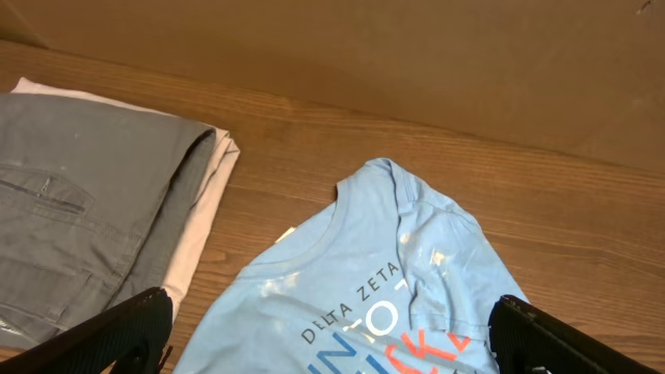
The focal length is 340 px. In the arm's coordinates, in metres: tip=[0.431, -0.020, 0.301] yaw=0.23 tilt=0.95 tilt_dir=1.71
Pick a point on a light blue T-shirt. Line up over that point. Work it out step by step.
Light blue T-shirt: at (366, 297)
Going straight down, the gripper lands at: (296, 350)
Gap right in the picture ~ 0.079 m
Gap up in the picture ~ 0.057 m
Picture right, in the arm's axes = (cos(yaw), sin(yaw)) = (cos(0.23), sin(0.23)) = (0.974, 0.228)
Picture up, in the arm's axes = (-sin(yaw), cos(yaw)) = (-0.228, 0.974)
Move = gap right * picture right + gap up * picture up = 0.079 * (0.974, 0.228) + 0.057 * (-0.228, 0.974) = (0.064, 0.074) m
New position = tip + move = (0.431, -0.020) + (0.064, 0.074) = (0.495, 0.054) m
Distance to move = sqrt(0.064**2 + 0.074**2) = 0.098 m
Lined up before moving (within 0.02 m)? 0.098 >= 0.02, so no
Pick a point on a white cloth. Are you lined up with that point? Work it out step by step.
White cloth: at (185, 258)
Going straight down, the gripper lands at: (296, 350)
Gap right in the picture ~ -0.132 m
Gap up in the picture ~ 0.094 m
Picture right, in the arm's axes = (cos(yaw), sin(yaw)) = (cos(0.23), sin(0.23)) = (0.974, 0.228)
Picture up, in the arm's axes = (-sin(yaw), cos(yaw)) = (-0.228, 0.974)
Move = gap right * picture right + gap up * picture up = -0.132 * (0.974, 0.228) + 0.094 * (-0.228, 0.974) = (-0.150, 0.061) m
New position = tip + move = (0.431, -0.020) + (-0.150, 0.061) = (0.281, 0.041) m
Distance to move = sqrt((-0.150)**2 + 0.061**2) = 0.162 m
Lined up (within 0.02 m)? 0.162 >= 0.02, so no
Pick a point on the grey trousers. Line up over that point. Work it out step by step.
Grey trousers: at (102, 162)
Going straight down, the gripper lands at: (296, 350)
Gap right in the picture ~ -0.221 m
Gap up in the picture ~ 0.177 m
Picture right, in the arm's axes = (cos(yaw), sin(yaw)) = (cos(0.23), sin(0.23)) = (0.974, 0.228)
Picture up, in the arm's axes = (-sin(yaw), cos(yaw)) = (-0.228, 0.974)
Move = gap right * picture right + gap up * picture up = -0.221 * (0.974, 0.228) + 0.177 * (-0.228, 0.974) = (-0.256, 0.122) m
New position = tip + move = (0.431, -0.020) + (-0.256, 0.122) = (0.175, 0.102) m
Distance to move = sqrt((-0.256)**2 + 0.122**2) = 0.284 m
Lined up before moving (within 0.02 m)? 0.284 >= 0.02, so no
